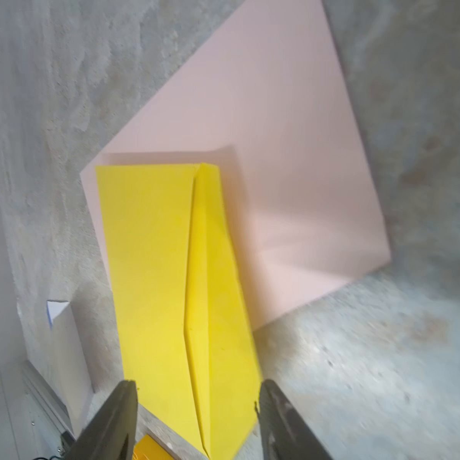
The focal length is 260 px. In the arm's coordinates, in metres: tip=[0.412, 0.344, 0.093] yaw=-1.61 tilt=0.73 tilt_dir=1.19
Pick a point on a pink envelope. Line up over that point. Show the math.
Pink envelope: pixel (277, 159)
Where the gripper would land: (276, 314)
Error right in the image ≈ -0.004 m
Error up in the image ≈ 0.080 m
Image right, in the arm's axes = (cos(yaw), sin(yaw)) = (cos(-1.61), sin(-1.61)) = (-0.039, -0.999)
Image up, in the arm's axes = (-sin(yaw), cos(yaw)) = (0.999, -0.039)
Move = error right × image right + error up × image up = -0.004 × (-0.039, -0.999) + 0.080 × (0.999, -0.039) = (0.080, 0.001) m
Goal = tip + move = (0.412, 0.344) + (0.080, 0.001) = (0.492, 0.345) m
Distance to move = √(0.080² + 0.001²) = 0.080 m
Lined up before moving (within 0.02 m)? 0.080 ≥ 0.02, so no
